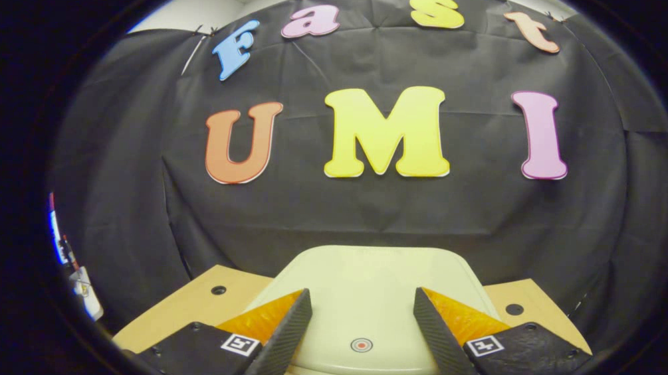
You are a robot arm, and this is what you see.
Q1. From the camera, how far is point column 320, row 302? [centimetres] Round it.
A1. Its depth is about 16 centimetres.

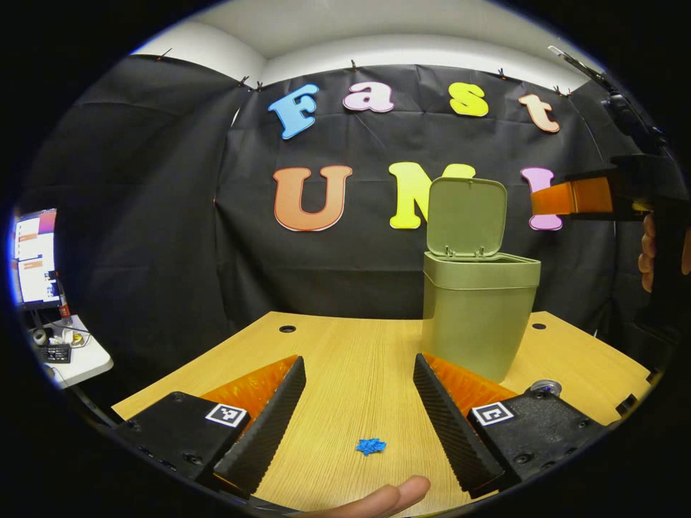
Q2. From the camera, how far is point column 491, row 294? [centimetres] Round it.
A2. Its depth is about 28 centimetres.

